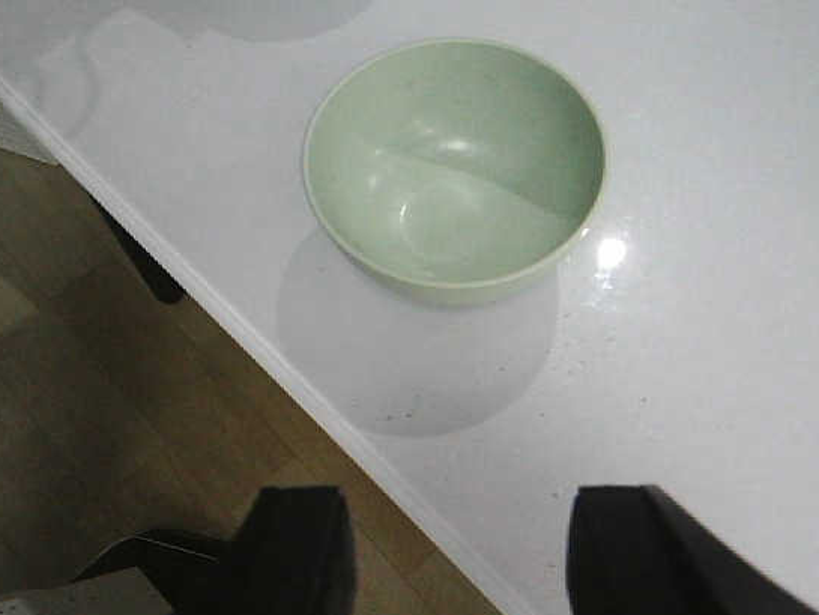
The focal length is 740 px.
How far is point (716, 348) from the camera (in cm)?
35.0
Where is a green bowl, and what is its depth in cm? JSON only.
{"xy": [456, 151], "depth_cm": 37.4}
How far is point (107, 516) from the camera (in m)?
1.077
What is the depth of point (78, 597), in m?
0.736
